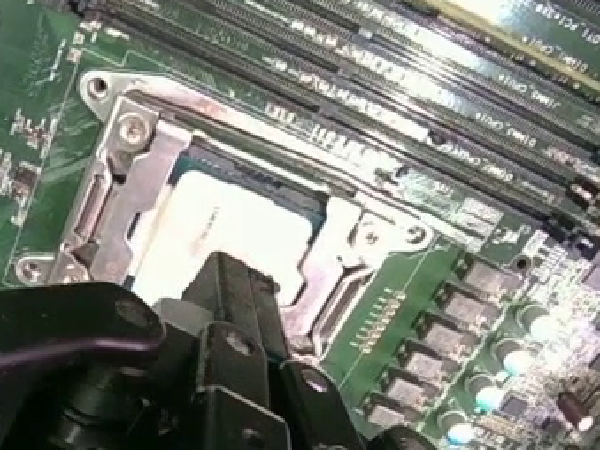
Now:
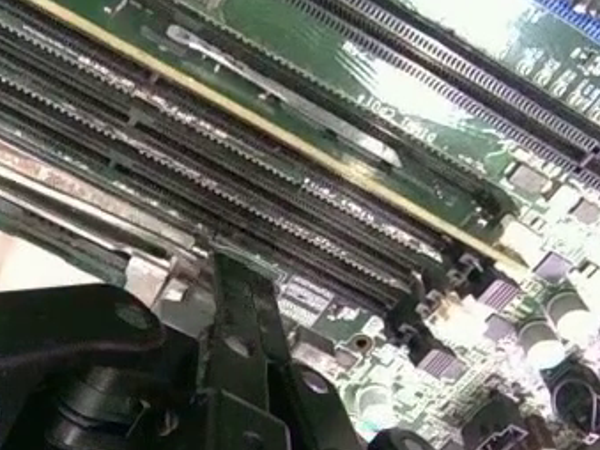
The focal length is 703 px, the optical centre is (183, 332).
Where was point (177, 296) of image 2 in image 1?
[367, 232]
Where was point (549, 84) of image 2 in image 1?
out of view
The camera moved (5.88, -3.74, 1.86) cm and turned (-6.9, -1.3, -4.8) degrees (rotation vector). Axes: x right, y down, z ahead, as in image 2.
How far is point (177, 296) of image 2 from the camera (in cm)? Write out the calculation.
Same point in image 1: (367, 232)
Lens distortion: small
With the camera's turn undone = (367, 232) rotated by (6.9, 1.3, 4.8) degrees = (400, 160)
Shift in x = 400 - 177 = 223 px
Pixels from centre = 400 - 183 = 217 px
Depth = (focal length * move right - pixels from centre * move ahead) / shift = (703 * 5.88 - 217 * 1.86) / 223 = (4133.64 - 403.62) / 223 = 3730.02 / 223 = 16.7 cm
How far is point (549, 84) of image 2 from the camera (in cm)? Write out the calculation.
Same point in image 1: out of view, so can't triangulate
Estimated depth ~ 13.5 cm
